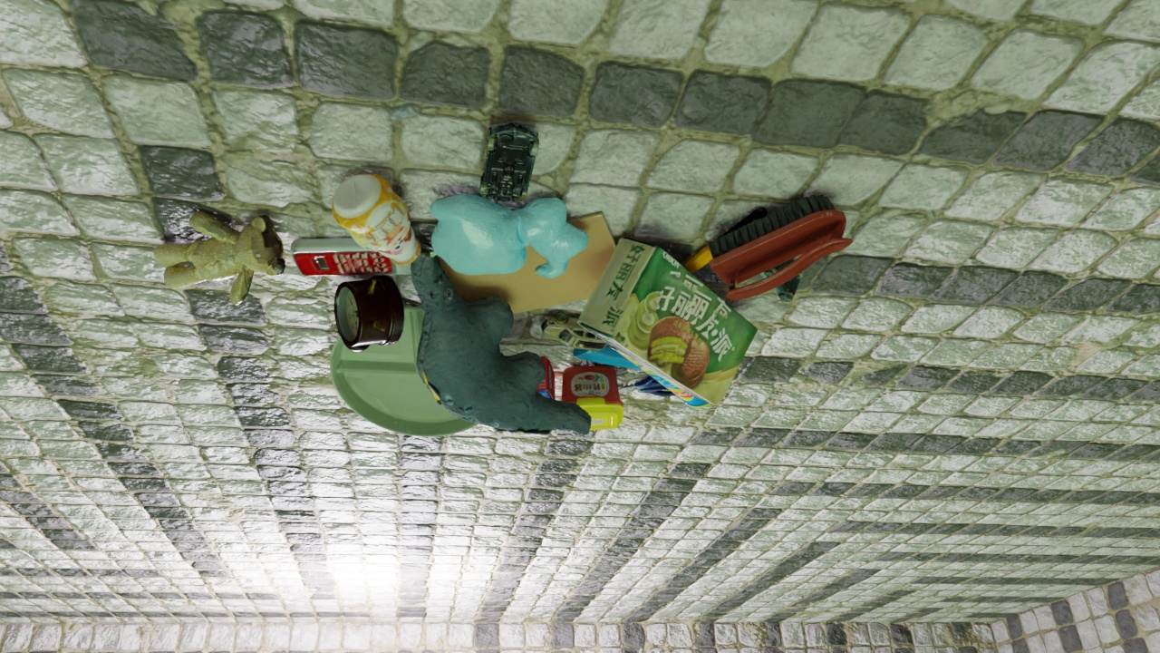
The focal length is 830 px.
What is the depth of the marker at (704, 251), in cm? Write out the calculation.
Opposite edges: (687, 269), (762, 206)
True size parallel to the image plane ≈ 10.9 cm
Apparent size = sqrt((762 - 687)^2 + (269 - 206)^2) = 98 px
Depth = focal length * true size / apparent size = 830 * 10.9 / 98 = 92.3 cm
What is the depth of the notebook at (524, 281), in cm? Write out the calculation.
Opposite edges: (463, 298), (615, 242)
True size parallel to the image plane ≈ 19.0 cm
Apparent size = sqrt((615 - 463)^2 + (298 - 242)^2) = 162 px
Depth = focal length * true size / apparent size = 830 * 19.0 / 162 = 97.3 cm
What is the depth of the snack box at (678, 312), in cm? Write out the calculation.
Opposite edges: (603, 272), (737, 372)
True size parallel to the image plane ≈ 19.7 cm
Apparent size = sqrt((737 - 603)^2 + (372 - 272)^2) = 167 px
Depth = focal length * true size / apparent size = 830 * 19.7 / 167 = 97.9 cm
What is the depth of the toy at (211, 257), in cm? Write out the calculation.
Opposite edges: (154, 258), (283, 258)
True size parallel to the image plane ≈ 13.8 cm
Apparent size = 283 - 154 = 129 px
Depth = focal length * true size / apparent size = 830 * 13.8 / 129 = 88.8 cm
